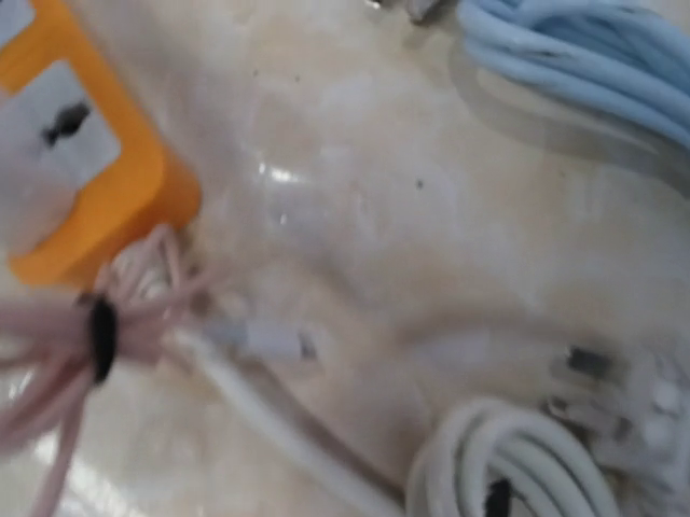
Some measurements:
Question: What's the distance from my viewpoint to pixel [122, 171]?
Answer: 12.7 centimetres

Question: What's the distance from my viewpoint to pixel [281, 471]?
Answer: 14.9 centimetres

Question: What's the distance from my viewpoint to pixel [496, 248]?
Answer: 15.9 centimetres

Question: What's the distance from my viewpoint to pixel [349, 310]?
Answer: 15.5 centimetres

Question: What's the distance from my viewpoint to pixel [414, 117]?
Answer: 16.3 centimetres

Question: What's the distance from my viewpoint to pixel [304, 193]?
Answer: 15.9 centimetres

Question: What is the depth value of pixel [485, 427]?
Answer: 14.0 centimetres

